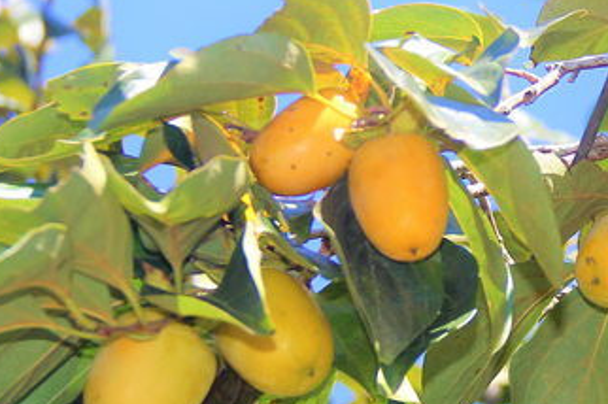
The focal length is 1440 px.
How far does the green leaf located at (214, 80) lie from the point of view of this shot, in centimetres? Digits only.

60.4

